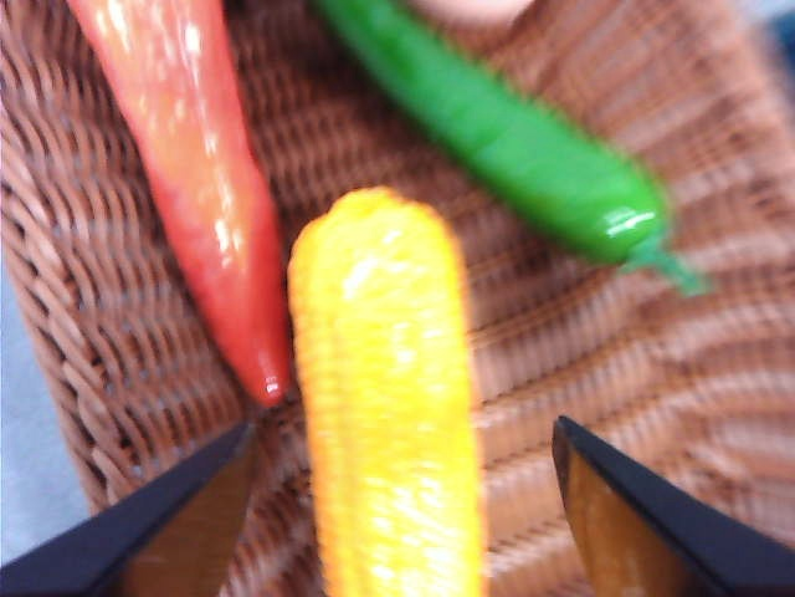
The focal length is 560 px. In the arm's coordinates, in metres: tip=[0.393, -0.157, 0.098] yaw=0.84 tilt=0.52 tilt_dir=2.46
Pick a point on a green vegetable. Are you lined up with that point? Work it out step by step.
Green vegetable: at (578, 192)
Spot straight below the gripper: (413, 429)
Offset right in the picture ~ 0.047 m
Offset up in the picture ~ 0.065 m
Picture right, in the arm's axes = (cos(yaw), sin(yaw)) = (cos(0.84), sin(0.84)) = (0.667, 0.745)
Picture up, in the arm's axes = (-sin(yaw), cos(yaw)) = (-0.745, 0.667)
Move = offset right * picture right + offset up * picture up = 0.047 * (0.667, 0.745) + 0.065 * (-0.745, 0.667) = (-0.017, 0.078) m
Goal = tip + move = (0.393, -0.157) + (-0.017, 0.078) = (0.376, -0.079) m
Distance to move = sqrt((-0.017)**2 + 0.078**2) = 0.080 m
Lined up (within 0.02 m)? 0.080 >= 0.02, so no
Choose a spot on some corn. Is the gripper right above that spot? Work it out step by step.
Corn: at (377, 305)
Spot straight below the gripper: (413, 429)
Offset right in the picture ~ -0.009 m
Offset up in the picture ~ 0.031 m
Picture right, in the arm's axes = (cos(yaw), sin(yaw)) = (cos(0.84), sin(0.84)) = (0.667, 0.745)
Picture up, in the arm's axes = (-sin(yaw), cos(yaw)) = (-0.745, 0.667)
Move = offset right * picture right + offset up * picture up = -0.009 * (0.667, 0.745) + 0.031 * (-0.745, 0.667) = (-0.029, 0.014) m
Goal = tip + move = (0.393, -0.157) + (-0.029, 0.014) = (0.364, -0.143) m
Distance to move = sqrt((-0.029)**2 + 0.014**2) = 0.032 m
Lined up (within 0.02 m)? 0.032 >= 0.02, so no
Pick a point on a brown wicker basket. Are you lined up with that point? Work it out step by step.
Brown wicker basket: at (686, 382)
Spot straight below the gripper: (413, 429)
Offset right in the picture ~ 0.088 m
Offset up in the picture ~ 0.012 m
Picture right, in the arm's axes = (cos(yaw), sin(yaw)) = (cos(0.84), sin(0.84)) = (0.667, 0.745)
Picture up, in the arm's axes = (-sin(yaw), cos(yaw)) = (-0.745, 0.667)
Move = offset right * picture right + offset up * picture up = 0.088 * (0.667, 0.745) + 0.012 * (-0.745, 0.667) = (0.050, 0.074) m
Goal = tip + move = (0.393, -0.157) + (0.050, 0.074) = (0.443, -0.083) m
Distance to move = sqrt(0.050**2 + 0.074**2) = 0.089 m
Lined up (within 0.02 m)? 0.089 >= 0.02, so no
